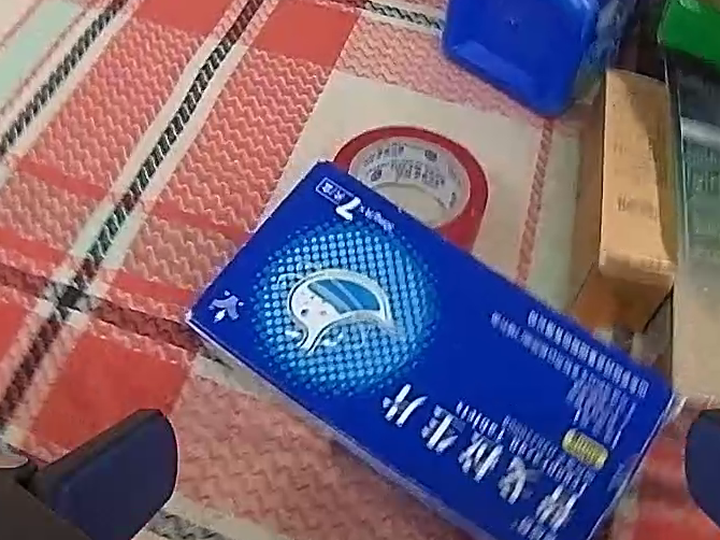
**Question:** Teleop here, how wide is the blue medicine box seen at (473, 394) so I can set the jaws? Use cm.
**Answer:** Looks like 5.5 cm.

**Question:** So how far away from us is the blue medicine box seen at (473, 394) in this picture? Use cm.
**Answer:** Maybe 18.2 cm.

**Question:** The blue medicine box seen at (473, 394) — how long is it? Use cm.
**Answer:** Estimated 10.8 cm.

